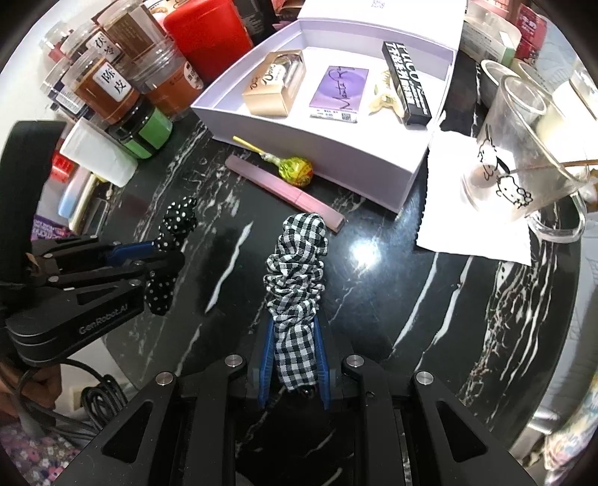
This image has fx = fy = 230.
Tell me the distance from the viewpoint to the spot at (430, 200). Measure in centimetres. Digits only.
Answer: 15.5
From the camera, how far is the spot at (188, 310)? Measure in centimetres. Digits only.
Answer: 20.0
the camera and the spot at (464, 208) less than 40 cm apart?
Answer: Yes
Estimate the true distance between the spot at (319, 183) and the spot at (430, 200). Measure in centimetres. Digits only.
Answer: 9.6
Distance between the spot at (464, 208) and the spot at (207, 219) please
Measure in centimetres. Digits only.
Answer: 24.1
What's the camera's distance to the spot at (319, 183)? Measure in centimetres. Digits only.
Answer: 19.6
Need depth of the spot at (136, 125) from the camera. Measure in centimetres. Digits only.
Answer: 21.1
Work out how far the spot at (397, 239) is from the camera's viewpoint. Measure in centimetres. Digits only.
Answer: 17.0
